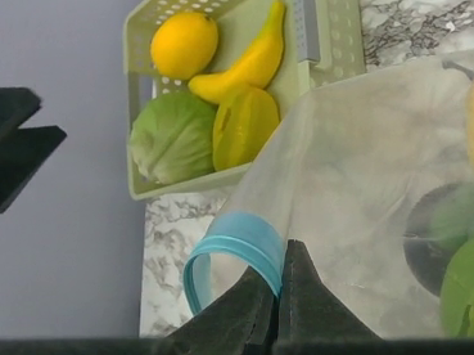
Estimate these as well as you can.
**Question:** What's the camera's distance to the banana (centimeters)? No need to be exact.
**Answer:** It's 48 cm away.

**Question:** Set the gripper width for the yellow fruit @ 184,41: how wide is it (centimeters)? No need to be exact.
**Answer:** Probably around 7 cm.

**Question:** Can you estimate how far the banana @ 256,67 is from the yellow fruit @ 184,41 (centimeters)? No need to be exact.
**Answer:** Looks like 11 cm.

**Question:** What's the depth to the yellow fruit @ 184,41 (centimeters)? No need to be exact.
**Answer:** 54 cm or so.

